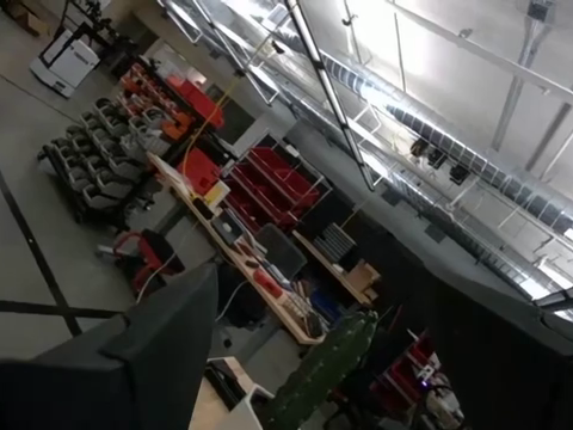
depth of the spot at pixel (x=188, y=60) (metres) = 5.24
depth of the spot at pixel (x=496, y=177) (metres) = 4.02
depth of the spot at pixel (x=338, y=233) (metres) = 5.40
depth of the spot at pixel (x=90, y=194) (metres) = 3.25
